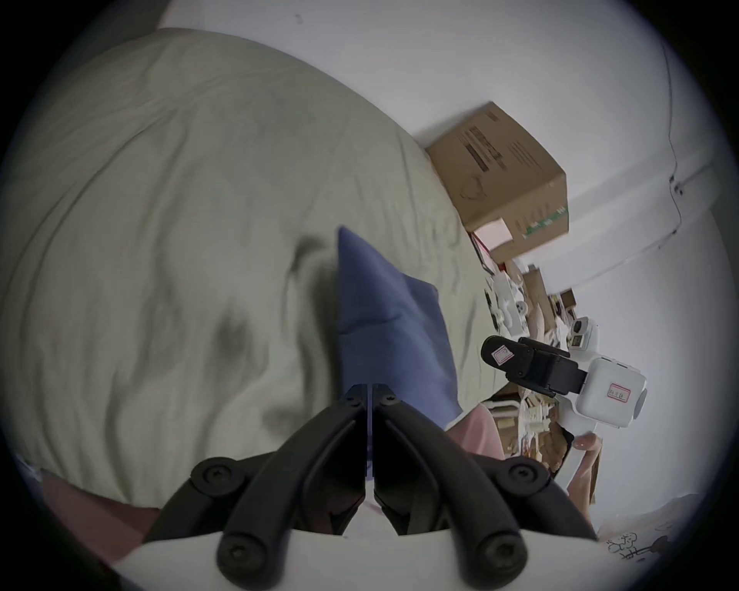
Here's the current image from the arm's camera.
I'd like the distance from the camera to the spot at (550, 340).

55.3 in

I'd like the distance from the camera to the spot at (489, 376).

17.9 in

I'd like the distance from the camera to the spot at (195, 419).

4.0 in

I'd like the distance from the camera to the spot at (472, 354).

16.6 in

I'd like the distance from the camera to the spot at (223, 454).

4.1 in

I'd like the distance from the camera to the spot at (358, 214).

12.3 in

